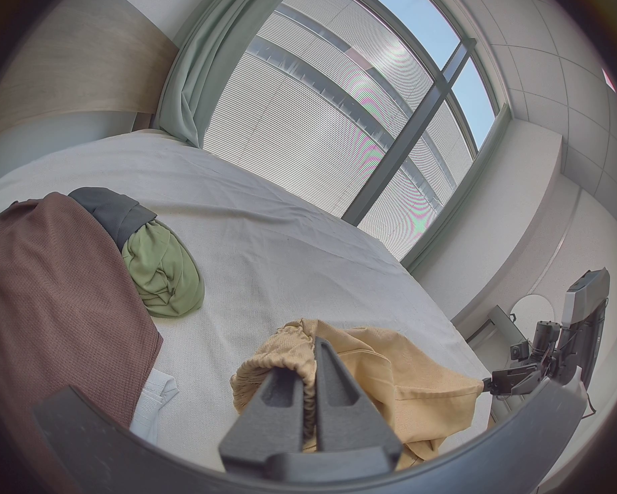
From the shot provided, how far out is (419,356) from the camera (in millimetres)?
247

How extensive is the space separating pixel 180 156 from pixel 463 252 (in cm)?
242.6

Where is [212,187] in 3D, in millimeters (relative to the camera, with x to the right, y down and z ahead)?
(-302, -189, 487)

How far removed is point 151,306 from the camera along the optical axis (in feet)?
0.483

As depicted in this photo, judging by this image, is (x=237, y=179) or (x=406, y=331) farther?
(x=237, y=179)

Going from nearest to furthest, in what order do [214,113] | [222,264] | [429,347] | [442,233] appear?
1. [222,264]
2. [429,347]
3. [214,113]
4. [442,233]

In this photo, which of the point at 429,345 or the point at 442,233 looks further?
the point at 442,233

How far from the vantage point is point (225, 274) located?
0.869ft

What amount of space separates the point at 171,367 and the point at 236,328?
0.094 meters

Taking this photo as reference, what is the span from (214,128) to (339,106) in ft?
2.695

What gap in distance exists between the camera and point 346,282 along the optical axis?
0.487 m

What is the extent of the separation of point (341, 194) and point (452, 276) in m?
1.491

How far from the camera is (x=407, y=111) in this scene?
1119mm

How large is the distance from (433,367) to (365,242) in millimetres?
966

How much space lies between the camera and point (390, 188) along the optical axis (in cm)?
139.3

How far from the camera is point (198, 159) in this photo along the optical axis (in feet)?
2.103

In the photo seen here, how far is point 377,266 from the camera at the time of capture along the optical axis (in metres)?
0.824

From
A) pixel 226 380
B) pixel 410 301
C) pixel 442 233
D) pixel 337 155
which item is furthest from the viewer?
pixel 442 233

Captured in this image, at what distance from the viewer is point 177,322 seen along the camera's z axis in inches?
6.33

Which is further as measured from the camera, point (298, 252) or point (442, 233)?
point (442, 233)

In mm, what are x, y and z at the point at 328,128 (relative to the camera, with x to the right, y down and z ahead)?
(139, -816, 1054)

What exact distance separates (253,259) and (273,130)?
0.982m

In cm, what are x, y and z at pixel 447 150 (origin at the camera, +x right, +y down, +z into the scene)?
(140.8, -98.0, 133.0)
